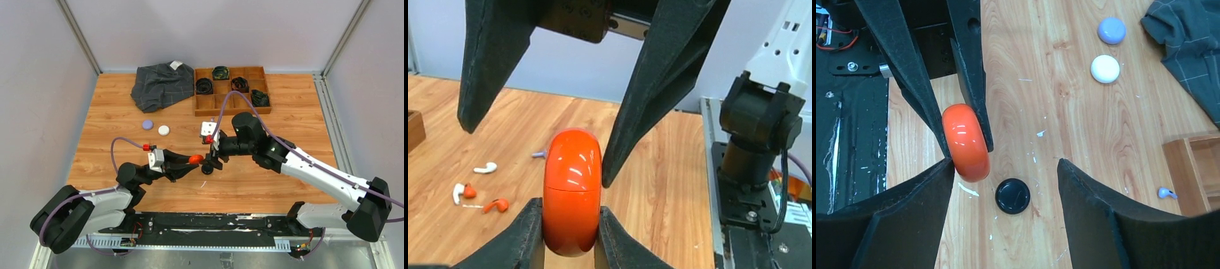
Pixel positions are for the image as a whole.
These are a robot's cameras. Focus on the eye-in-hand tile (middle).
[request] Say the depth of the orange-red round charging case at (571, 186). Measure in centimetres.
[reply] 11.2 cm
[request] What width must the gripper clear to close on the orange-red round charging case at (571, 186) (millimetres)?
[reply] 19 mm
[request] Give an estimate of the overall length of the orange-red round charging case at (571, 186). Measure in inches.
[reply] 1.7 in
